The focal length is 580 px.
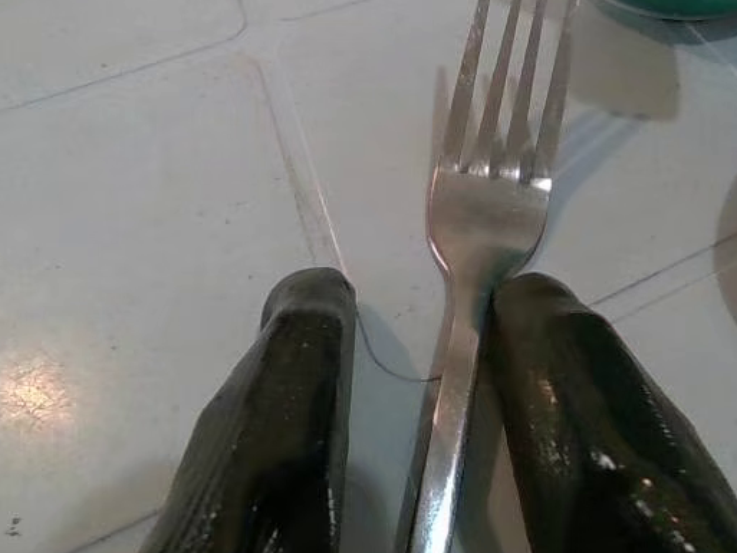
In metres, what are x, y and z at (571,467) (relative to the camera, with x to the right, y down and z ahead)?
(0.022, 0.021, 0.064)

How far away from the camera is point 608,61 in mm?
142

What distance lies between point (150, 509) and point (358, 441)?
3.6 cm

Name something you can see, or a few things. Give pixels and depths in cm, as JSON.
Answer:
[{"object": "table", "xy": [75, 142], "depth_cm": 13.1}, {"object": "fork", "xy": [486, 198], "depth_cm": 11.6}]

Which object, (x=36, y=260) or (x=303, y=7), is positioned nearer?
(x=36, y=260)

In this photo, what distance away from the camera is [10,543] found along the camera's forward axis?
3.65 inches

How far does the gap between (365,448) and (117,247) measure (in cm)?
6.6

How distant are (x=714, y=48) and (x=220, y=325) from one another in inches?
5.46

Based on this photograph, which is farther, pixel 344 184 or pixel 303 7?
pixel 303 7

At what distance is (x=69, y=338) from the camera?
10.9 centimetres

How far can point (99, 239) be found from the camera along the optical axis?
4.71 inches

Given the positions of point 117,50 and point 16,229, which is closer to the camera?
point 16,229

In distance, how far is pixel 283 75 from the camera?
14.1 centimetres

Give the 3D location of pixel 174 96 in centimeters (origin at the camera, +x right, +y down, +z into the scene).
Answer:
(-4.7, -4.3, 13.8)

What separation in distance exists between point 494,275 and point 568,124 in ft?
0.133

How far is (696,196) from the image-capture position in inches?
4.88

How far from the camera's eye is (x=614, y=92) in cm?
13.7

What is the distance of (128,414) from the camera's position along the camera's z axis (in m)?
0.103
